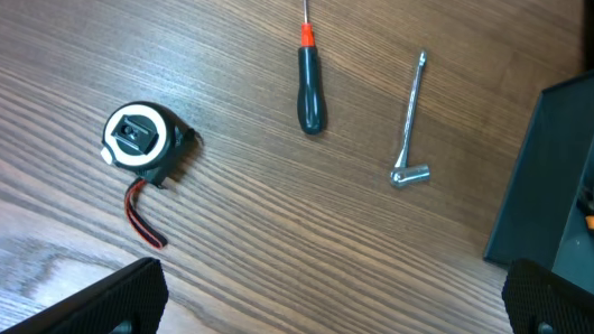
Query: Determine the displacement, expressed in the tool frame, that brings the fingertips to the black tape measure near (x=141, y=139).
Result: left 142 millimeters, then down 39 millimeters, then forward 167 millimeters
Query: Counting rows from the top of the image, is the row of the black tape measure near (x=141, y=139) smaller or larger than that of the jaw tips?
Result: smaller
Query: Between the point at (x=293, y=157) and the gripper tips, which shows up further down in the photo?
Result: the gripper tips
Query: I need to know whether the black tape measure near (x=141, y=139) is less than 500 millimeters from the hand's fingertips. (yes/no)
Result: yes
